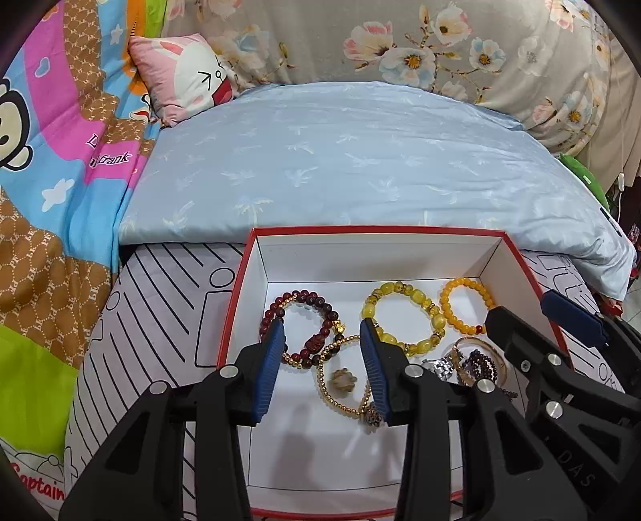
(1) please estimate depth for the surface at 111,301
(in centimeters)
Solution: Close to 20.2 centimeters.
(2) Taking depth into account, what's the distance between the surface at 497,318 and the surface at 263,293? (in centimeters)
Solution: Best guess: 17.6 centimeters.
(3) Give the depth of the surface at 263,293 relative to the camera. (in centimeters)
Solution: 20.8 centimeters or so.
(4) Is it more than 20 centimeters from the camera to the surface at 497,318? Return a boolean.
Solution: False
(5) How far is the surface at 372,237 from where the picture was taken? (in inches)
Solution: The camera is 7.4 inches from the surface at 372,237.
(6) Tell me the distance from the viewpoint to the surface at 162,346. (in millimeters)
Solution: Somewhere near 175 millimeters.
